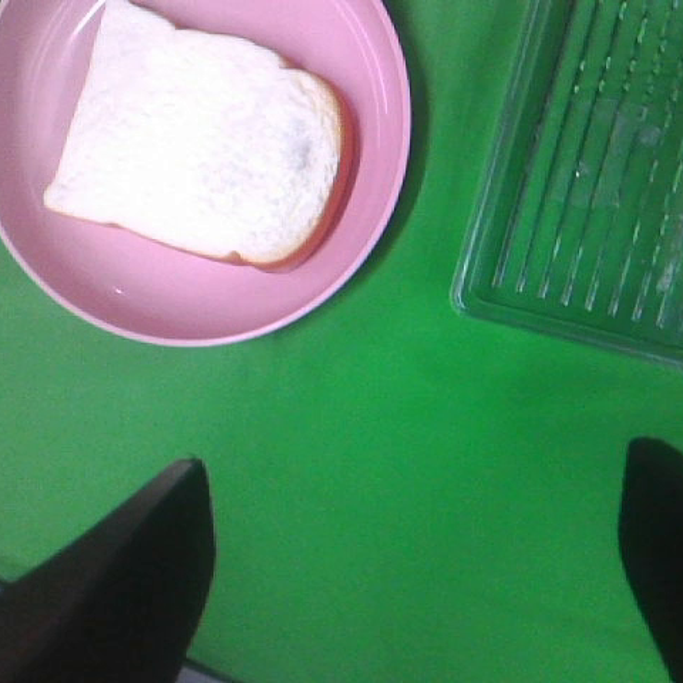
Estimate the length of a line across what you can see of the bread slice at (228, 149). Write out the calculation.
Physical size ~ 13.9 cm
Opposite edges: (78, 101), (342, 186)
Size in pixels = sqrt((342 - 78)**2 + (186 - 101)**2) = 277 px
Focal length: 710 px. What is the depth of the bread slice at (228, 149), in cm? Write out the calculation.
Distance = focal length * physical size / size in pixels = 710 * 13.9 / 277 = 35.6 cm
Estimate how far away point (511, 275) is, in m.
0.339
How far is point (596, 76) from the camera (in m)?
0.332
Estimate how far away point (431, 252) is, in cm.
34.3
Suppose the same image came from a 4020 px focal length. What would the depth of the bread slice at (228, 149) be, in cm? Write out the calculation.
Distance = focal length * physical size / size in pixels = 4020 * 13.9 / 277 = 201.7 cm
